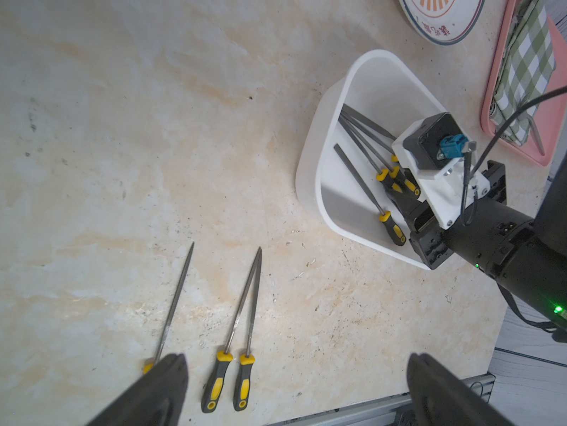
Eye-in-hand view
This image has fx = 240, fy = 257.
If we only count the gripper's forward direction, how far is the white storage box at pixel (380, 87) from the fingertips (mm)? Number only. 228
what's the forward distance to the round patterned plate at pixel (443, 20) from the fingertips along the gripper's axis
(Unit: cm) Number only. 33
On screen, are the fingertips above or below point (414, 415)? above
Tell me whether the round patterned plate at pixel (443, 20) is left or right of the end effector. right
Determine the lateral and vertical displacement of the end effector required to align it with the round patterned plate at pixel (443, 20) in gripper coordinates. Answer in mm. 207 to the right, 169 up
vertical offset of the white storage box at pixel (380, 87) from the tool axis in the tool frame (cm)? 9 up
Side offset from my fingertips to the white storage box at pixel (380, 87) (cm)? 10 to the right
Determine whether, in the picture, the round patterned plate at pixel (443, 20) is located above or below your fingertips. above
